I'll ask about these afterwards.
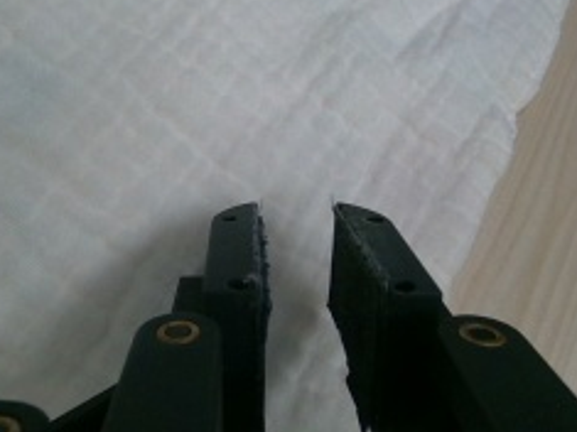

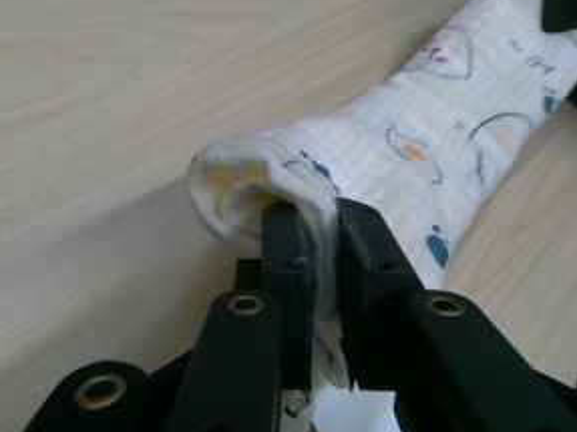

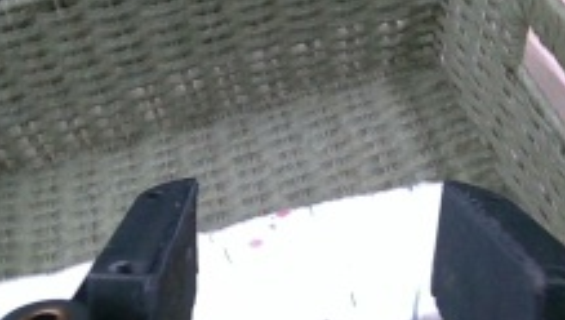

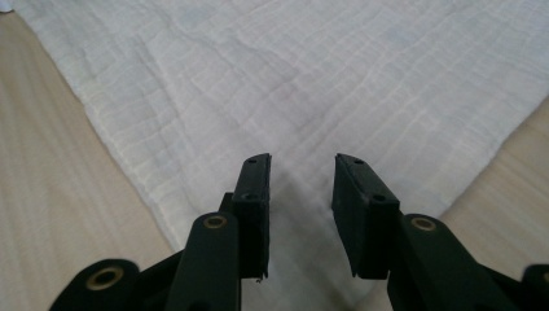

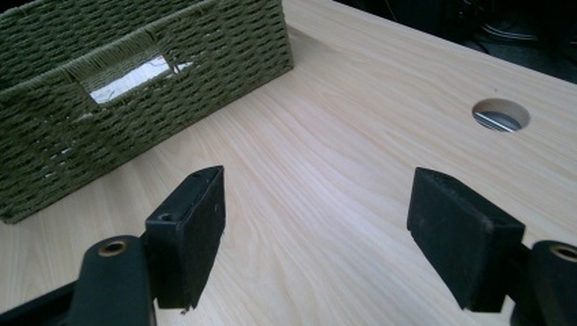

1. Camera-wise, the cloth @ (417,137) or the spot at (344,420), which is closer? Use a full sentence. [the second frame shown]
Checking the cloth @ (417,137) against the spot at (344,420), the one with less depth is the spot at (344,420).
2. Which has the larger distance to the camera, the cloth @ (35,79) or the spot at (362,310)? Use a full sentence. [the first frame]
Between the cloth @ (35,79) and the spot at (362,310), the more distant from the lens is the cloth @ (35,79).
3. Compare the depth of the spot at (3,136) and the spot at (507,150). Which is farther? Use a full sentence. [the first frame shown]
Between the spot at (507,150) and the spot at (3,136), the one that lies farther from the camera is the spot at (507,150).
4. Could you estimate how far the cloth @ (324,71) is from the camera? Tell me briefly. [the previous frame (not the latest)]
The cloth @ (324,71) is at a depth of 5.7 inches.
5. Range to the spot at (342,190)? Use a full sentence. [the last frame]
The spot at (342,190) appears at a camera distance of 10.6 inches.
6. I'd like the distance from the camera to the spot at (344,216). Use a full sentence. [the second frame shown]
Measured from the camera, the spot at (344,216) is 4.0 inches away.
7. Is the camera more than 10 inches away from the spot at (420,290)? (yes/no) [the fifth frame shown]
No.
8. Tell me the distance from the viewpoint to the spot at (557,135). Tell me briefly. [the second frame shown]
The scene depth at the spot at (557,135) is 11.3 inches.
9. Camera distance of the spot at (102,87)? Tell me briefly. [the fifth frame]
The depth of the spot at (102,87) is 18.2 inches.
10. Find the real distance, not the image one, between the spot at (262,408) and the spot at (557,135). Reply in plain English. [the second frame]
Straight-line distance, the spot at (262,408) to the spot at (557,135): 12.0 inches.
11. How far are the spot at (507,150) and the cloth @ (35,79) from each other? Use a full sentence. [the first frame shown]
Taking depth into account, the spot at (507,150) and the cloth @ (35,79) are 5.2 inches apart.
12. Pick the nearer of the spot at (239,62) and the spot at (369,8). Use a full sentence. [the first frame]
For the spot at (239,62) versus the spot at (369,8), closer to the camera is the spot at (239,62).
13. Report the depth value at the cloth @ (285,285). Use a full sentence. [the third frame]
Seen from the camera, the cloth @ (285,285) lies at a depth of 10.4 inches.
